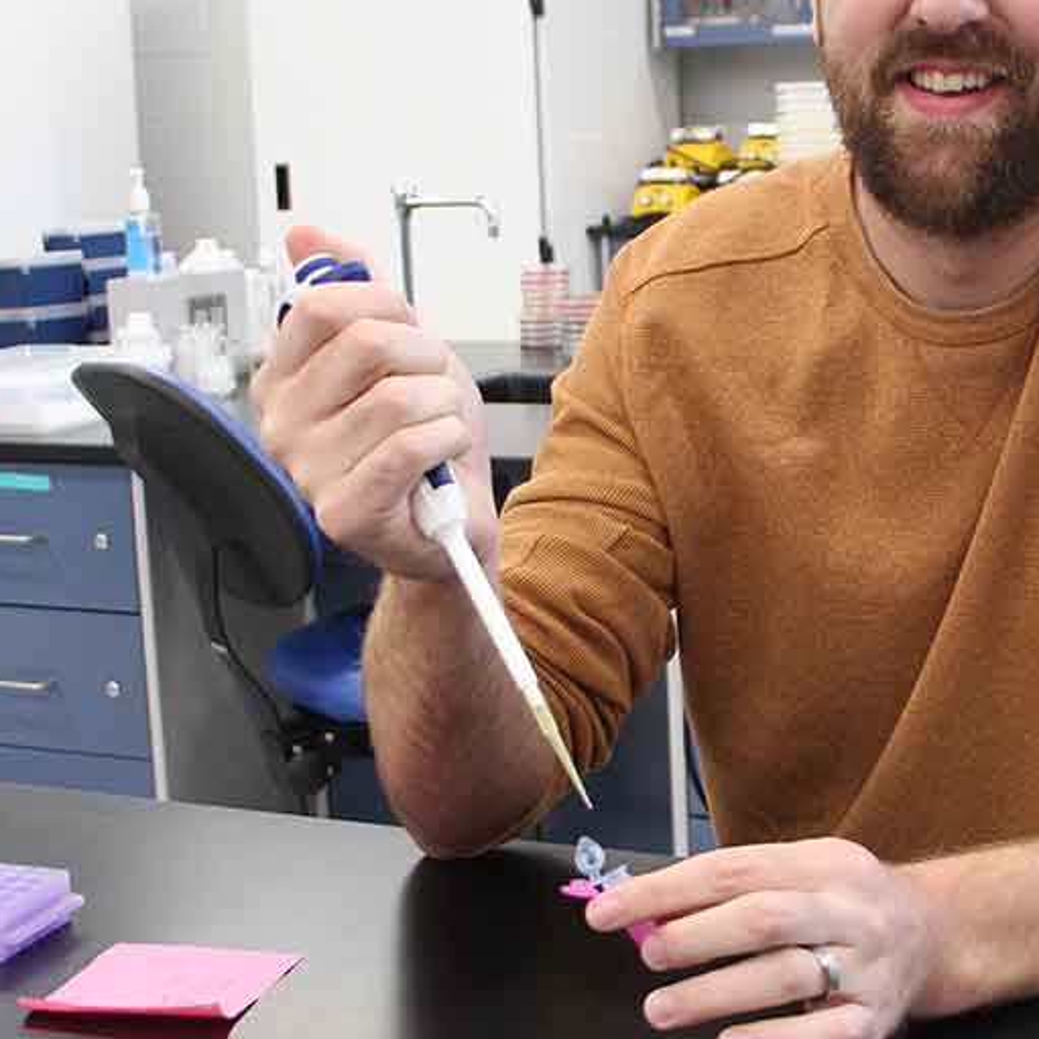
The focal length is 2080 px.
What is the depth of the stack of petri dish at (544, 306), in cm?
399.4
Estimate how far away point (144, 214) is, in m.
3.596
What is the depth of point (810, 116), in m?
4.535
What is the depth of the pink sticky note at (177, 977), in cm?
101.9
